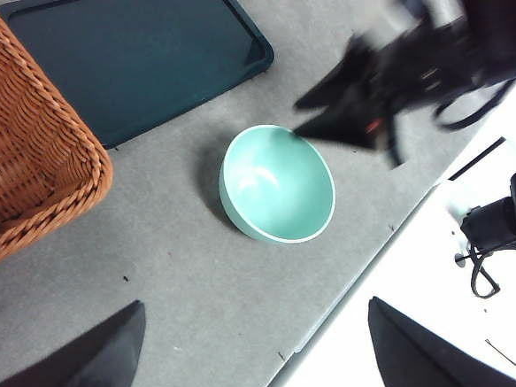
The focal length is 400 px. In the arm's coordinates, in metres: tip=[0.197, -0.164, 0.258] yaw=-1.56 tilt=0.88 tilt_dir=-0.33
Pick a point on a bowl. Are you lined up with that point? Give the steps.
Bowl: pixel (278, 192)
Where the gripper would land if lowered straight down: (147, 373)
Gap right in the picture ≈ 0.116 m
Gap up in the picture ≈ 0.184 m
Picture right, in the arm's axes = (cos(yaw), sin(yaw)) = (cos(-1.56), sin(-1.56)) = (0.011, -1.000)
Picture up, in the arm's axes = (-sin(yaw), cos(yaw)) = (1.000, 0.011)
Move = gap right * picture right + gap up * picture up = 0.116 * (0.011, -1.000) + 0.184 * (1.000, 0.011) = (0.185, -0.114) m
Target = tip + move = (0.197, -0.164) + (0.185, -0.114) = (0.382, -0.278) m
Length of the move = sqrt(0.185^2 + (-0.114)^2) = 0.217 m
Lined up (within 0.02 m)? 0.217 >= 0.02, so no
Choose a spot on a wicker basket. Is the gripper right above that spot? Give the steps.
Wicker basket: pixel (43, 167)
Where the gripper would land if lowered straight down: (147, 373)
Gap right in the picture ≈ -0.103 m
Gap up in the picture ≈ 0.151 m
Picture right, in the arm's axes = (cos(yaw), sin(yaw)) = (cos(-1.56), sin(-1.56)) = (0.011, -1.000)
Picture up, in the arm's axes = (-sin(yaw), cos(yaw)) = (1.000, 0.011)
Move = gap right * picture right + gap up * picture up = -0.103 * (0.011, -1.000) + 0.151 * (1.000, 0.011) = (0.150, 0.105) m
Target = tip + move = (0.197, -0.164) + (0.150, 0.105) = (0.347, -0.059) m
Length of the move = sqrt(0.150^2 + 0.105^2) = 0.183 m
Lined up (within 0.02 m)? 0.183 >= 0.02, so no
